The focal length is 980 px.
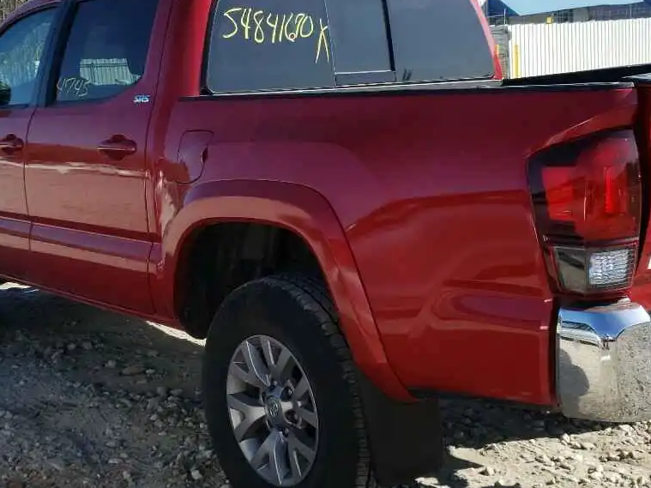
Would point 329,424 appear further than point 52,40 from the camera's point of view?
No

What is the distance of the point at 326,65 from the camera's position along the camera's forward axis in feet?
14.2

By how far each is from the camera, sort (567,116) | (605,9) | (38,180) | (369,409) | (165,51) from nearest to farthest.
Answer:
1. (567,116)
2. (369,409)
3. (165,51)
4. (38,180)
5. (605,9)

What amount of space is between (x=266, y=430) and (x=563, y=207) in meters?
1.58

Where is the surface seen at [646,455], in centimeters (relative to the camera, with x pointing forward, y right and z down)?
(430, 139, 91)

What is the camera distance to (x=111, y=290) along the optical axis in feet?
14.7

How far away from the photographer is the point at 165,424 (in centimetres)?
477

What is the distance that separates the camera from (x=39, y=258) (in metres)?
4.95

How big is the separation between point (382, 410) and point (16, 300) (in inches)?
188

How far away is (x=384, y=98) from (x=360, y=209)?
36 cm

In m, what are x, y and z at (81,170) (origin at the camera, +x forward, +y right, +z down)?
(4.49, -1.12, -0.34)

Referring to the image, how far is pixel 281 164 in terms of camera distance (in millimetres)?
3415

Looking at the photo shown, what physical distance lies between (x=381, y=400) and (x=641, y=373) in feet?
3.00

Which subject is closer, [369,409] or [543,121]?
[543,121]

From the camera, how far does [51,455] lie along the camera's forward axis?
448 centimetres

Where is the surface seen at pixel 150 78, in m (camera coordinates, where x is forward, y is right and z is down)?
(4.11, -0.73, -0.70)

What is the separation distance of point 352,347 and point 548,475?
1.35 meters

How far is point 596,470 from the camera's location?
4172mm

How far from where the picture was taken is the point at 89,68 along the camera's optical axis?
4.61 m

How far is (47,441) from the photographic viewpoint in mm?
4646

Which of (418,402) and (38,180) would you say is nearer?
(418,402)

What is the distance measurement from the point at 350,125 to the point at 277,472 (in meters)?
1.32

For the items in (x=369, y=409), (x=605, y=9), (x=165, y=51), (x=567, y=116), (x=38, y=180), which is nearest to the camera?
(x=567, y=116)
